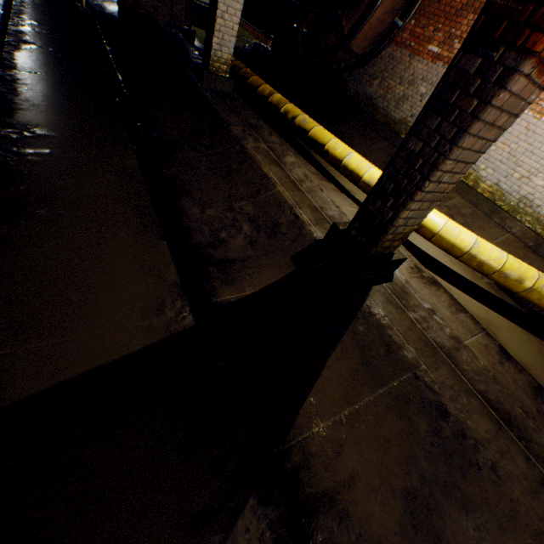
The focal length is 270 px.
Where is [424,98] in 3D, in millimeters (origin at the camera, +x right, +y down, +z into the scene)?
(3760, -4284, 6703)

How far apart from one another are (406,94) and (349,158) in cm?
409

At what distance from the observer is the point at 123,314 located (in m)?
2.20

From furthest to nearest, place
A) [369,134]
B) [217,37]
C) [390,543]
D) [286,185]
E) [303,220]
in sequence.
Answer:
1. [369,134]
2. [217,37]
3. [286,185]
4. [303,220]
5. [390,543]

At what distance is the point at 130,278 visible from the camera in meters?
2.44

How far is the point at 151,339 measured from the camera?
2.14 meters

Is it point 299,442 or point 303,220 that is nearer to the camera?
point 299,442

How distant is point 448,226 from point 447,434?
121 inches

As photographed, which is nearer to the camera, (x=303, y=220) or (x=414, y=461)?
(x=414, y=461)

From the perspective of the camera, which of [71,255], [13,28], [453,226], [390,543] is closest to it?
[390,543]

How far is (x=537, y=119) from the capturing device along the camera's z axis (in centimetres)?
510

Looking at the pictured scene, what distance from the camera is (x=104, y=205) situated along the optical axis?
2949 mm

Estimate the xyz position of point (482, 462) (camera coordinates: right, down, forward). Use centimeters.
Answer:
(144, 130, 186)

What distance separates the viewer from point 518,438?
6.81 ft

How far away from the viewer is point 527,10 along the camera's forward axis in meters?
1.55

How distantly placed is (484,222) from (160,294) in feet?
21.4

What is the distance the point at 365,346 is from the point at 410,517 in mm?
1112

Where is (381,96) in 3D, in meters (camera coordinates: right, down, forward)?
(3.07, -4.93, 7.64)

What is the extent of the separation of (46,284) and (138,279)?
0.65m

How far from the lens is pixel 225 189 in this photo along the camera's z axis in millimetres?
3578

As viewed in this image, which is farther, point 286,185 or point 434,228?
point 434,228

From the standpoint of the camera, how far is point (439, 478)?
185cm

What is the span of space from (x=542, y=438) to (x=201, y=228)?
3.55 meters
